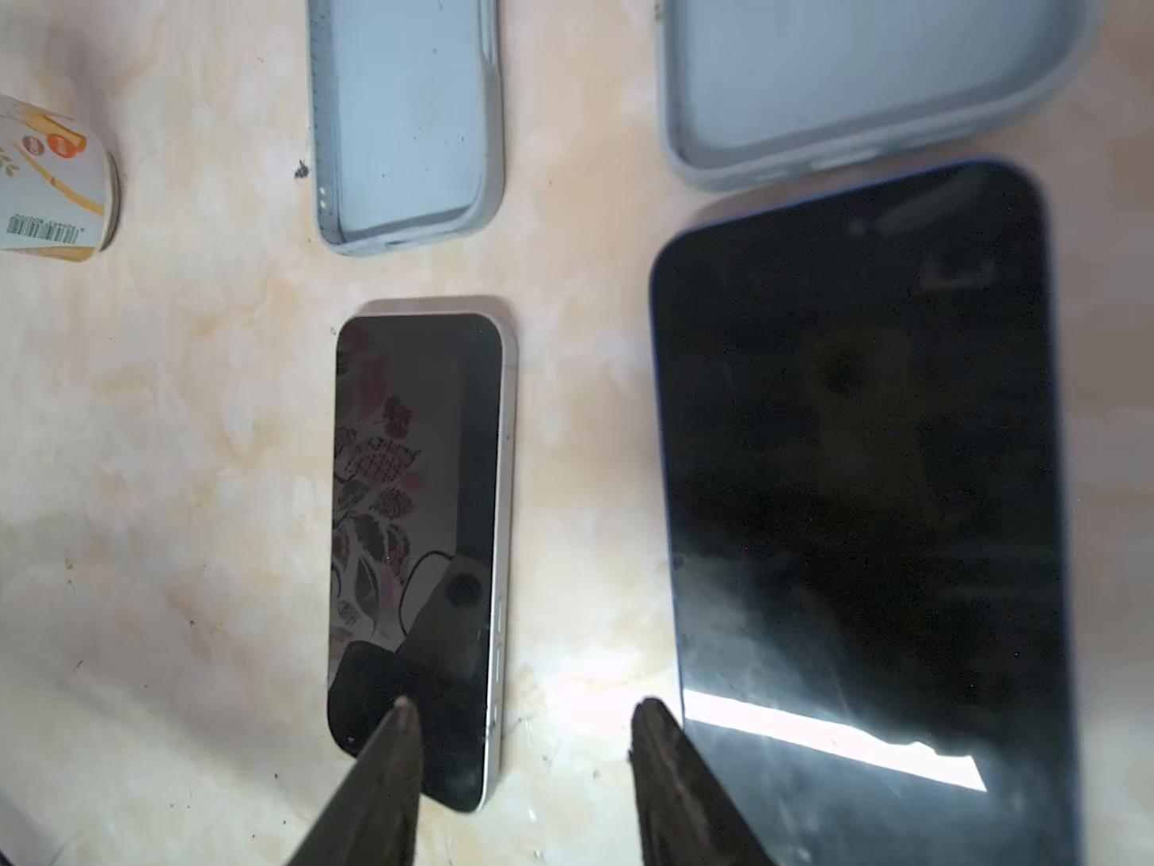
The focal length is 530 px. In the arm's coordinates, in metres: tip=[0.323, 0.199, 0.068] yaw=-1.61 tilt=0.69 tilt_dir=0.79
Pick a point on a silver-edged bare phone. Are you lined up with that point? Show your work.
Silver-edged bare phone: pixel (418, 510)
Going straight down, the gripper lands at: (638, 633)
Error right in the image ≈ -0.070 m
Error up in the image ≈ 0.025 m
Image right, in the arm's axes = (cos(yaw), sin(yaw)) = (cos(-1.61), sin(-1.61)) = (-0.039, -0.999)
Image up, in the arm's axes = (-sin(yaw), cos(yaw)) = (0.999, -0.039)
Move = error right × image right + error up × image up = -0.070 × (-0.039, -0.999) + 0.025 × (0.999, -0.039) = (0.028, 0.069) m
Target = tip + move = (0.323, 0.199) + (0.028, 0.069) = (0.351, 0.268) m
Distance to move = √(0.028² + 0.069²) = 0.074 m
Lined up (within 0.02 m)? 0.074 ≥ 0.02, so no
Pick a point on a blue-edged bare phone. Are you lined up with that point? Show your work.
Blue-edged bare phone: pixel (854, 510)
Going straight down, the gripper lands at: (638, 633)
Error right in the image ≈ 0.049 m
Error up in the image ≈ 0.036 m
Image right, in the arm's axes = (cos(yaw), sin(yaw)) = (cos(-1.61), sin(-1.61)) = (-0.039, -0.999)
Image up, in the arm's axes = (-sin(yaw), cos(yaw)) = (0.999, -0.039)
Move = error right × image right + error up × image up = 0.049 × (-0.039, -0.999) + 0.036 × (0.999, -0.039) = (0.034, -0.050) m
Target = tip + move = (0.323, 0.199) + (0.034, -0.050) = (0.357, 0.149) m
Distance to move = √(0.034² + (-0.050)²) = 0.060 m
Lined up (within 0.02 m)? 0.060 ≥ 0.02, so no
